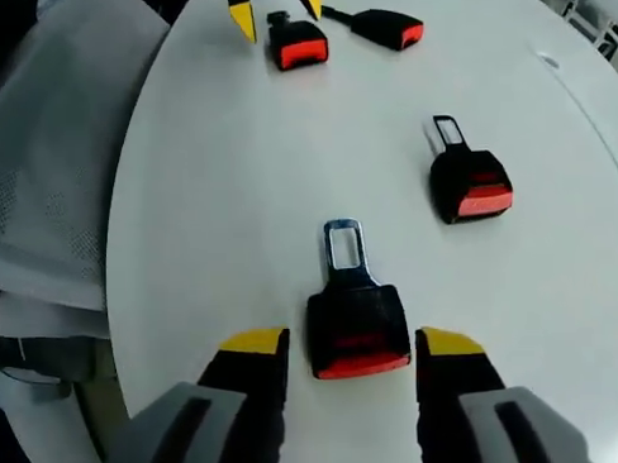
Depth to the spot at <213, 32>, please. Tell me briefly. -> 0.275m.
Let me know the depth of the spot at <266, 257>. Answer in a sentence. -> It's roughly 0.163m from the lens.
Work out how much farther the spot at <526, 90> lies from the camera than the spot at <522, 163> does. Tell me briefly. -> Roughly 0.035m.
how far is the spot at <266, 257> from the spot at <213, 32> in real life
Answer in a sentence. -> I'd say 0.324m.
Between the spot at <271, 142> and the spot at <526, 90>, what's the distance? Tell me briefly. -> About 0.303m.
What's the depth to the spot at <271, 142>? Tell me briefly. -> Roughly 0.193m from the viewpoint.
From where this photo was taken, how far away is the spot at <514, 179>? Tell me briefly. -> Around 0.169m.
